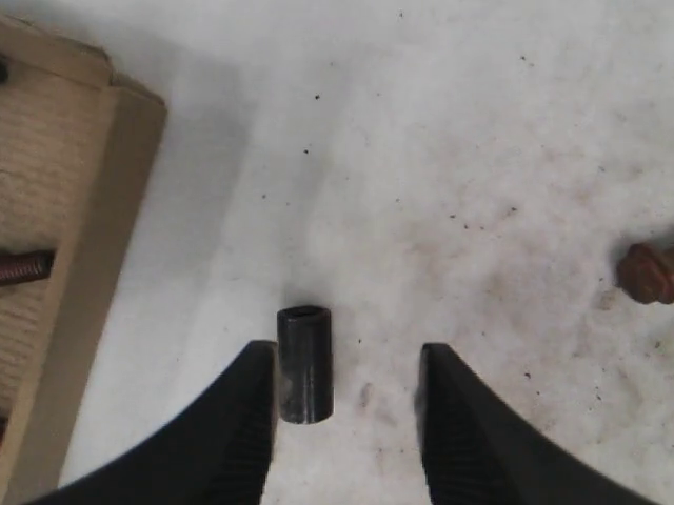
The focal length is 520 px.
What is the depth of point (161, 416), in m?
0.18
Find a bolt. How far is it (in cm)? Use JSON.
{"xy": [647, 267], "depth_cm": 15.8}
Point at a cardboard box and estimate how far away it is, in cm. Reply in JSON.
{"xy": [80, 126], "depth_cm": 17.1}
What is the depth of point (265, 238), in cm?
17.4
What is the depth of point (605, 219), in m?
0.17
